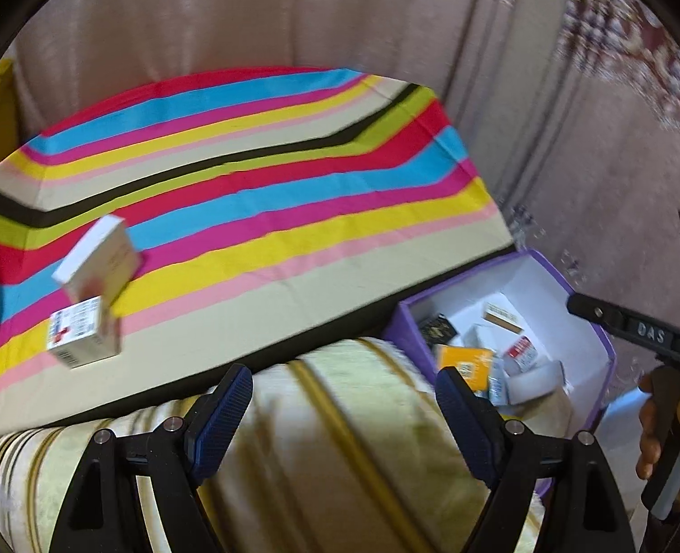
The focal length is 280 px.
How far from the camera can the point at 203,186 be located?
364 mm

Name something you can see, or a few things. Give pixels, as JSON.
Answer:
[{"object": "tall cream box", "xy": [100, 260]}]

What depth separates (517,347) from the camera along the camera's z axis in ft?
1.11

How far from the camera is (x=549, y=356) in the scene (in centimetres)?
37.1

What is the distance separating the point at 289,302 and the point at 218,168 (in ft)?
0.98

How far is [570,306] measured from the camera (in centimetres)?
16.0

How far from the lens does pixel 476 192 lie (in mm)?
427

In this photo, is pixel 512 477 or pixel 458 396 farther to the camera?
pixel 458 396

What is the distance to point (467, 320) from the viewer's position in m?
0.40

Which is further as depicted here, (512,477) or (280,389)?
(280,389)

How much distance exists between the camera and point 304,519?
8.7 cm

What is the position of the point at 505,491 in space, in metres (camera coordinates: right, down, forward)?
(0.039, 0.049, 0.041)

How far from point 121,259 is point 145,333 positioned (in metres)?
0.08

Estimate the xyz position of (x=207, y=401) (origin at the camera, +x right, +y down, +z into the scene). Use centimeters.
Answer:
(-4.5, 4.1, 8.0)

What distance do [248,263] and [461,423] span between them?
0.806 feet

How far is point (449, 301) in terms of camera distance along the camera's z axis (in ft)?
1.10

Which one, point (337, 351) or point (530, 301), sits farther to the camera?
point (530, 301)

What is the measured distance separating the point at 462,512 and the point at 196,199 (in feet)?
1.39
